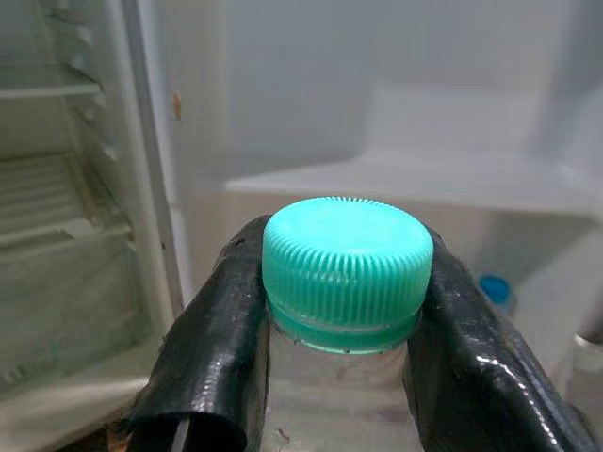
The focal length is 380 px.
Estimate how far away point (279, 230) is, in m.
0.069
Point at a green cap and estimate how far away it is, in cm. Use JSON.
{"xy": [346, 261], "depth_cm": 6.0}
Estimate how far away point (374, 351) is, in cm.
6.5
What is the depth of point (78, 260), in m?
0.477
